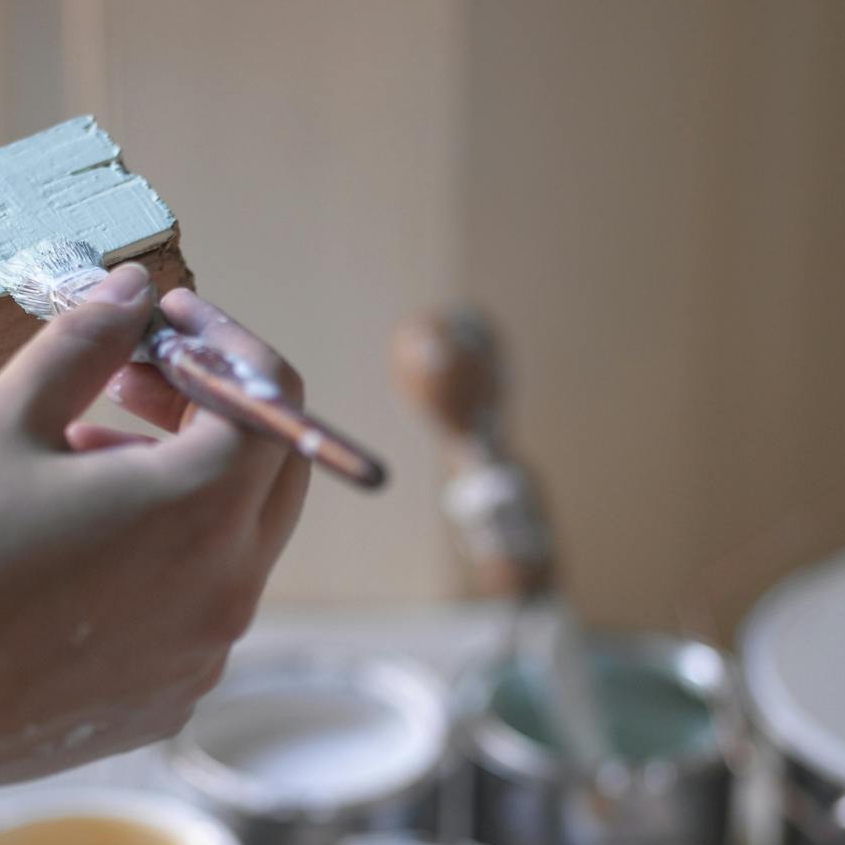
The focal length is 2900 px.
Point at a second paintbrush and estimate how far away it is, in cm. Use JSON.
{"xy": [187, 361], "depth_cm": 61.3}
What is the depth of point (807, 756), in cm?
90.1
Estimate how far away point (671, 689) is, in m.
1.007
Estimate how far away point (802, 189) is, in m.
1.197
